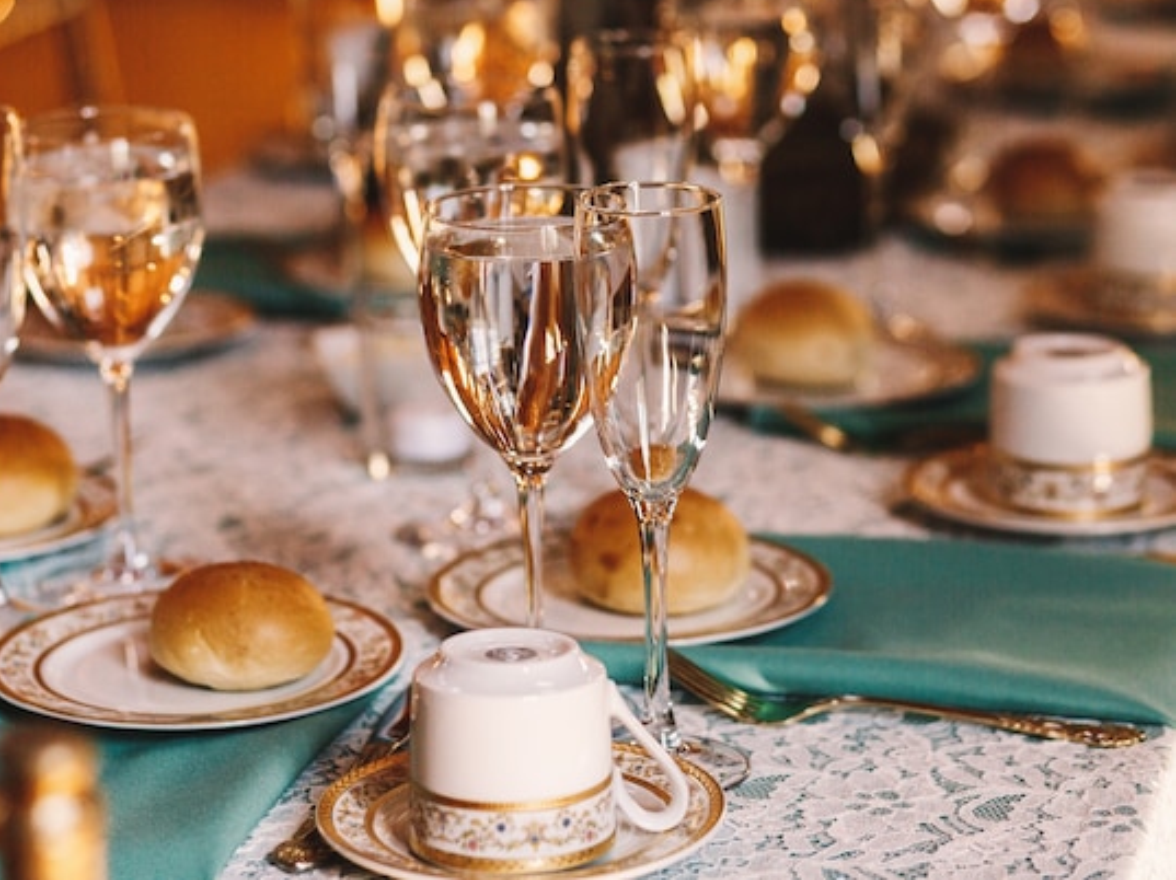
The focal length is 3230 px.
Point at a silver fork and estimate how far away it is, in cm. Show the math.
Pixel: (822, 703)
Edges: (673, 677), (1142, 738)
Size in the image = √((1142 − 673)² + (738 − 677)²) = 473 px
Real size ≈ 18.6 cm
Depth = focal length × real size / size in the image = 3230 × 18.6 / 473 = 127.0 cm
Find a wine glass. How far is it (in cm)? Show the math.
Pixel: (660, 392)
Edges: (655, 182), (669, 747)
Size in the image = √((669 − 655)² + (747 − 182)²) = 565 px
Real size ≈ 20.7 cm
Depth = focal length × real size / size in the image = 3230 × 20.7 / 565 = 118.3 cm
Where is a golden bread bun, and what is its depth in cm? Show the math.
Pixel: (239, 627)
Edges: (150, 627), (331, 624)
Size in the image = √((331 − 150)² + (627 − 624)²) = 181 px
Real size ≈ 7.2 cm
Depth = focal length × real size / size in the image = 3230 × 7.2 / 181 = 128.5 cm
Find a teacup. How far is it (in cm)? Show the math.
Pixel: (522, 756)
Edges: (414, 684), (664, 830)
Size in the image = √((664 − 414)² + (830 − 684)²) = 290 px
Real size ≈ 9.9 cm
Depth = focal length × real size / size in the image = 3230 × 9.9 / 290 = 110.3 cm
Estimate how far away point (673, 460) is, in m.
1.191
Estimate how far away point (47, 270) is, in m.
1.422
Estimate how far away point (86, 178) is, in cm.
142.7
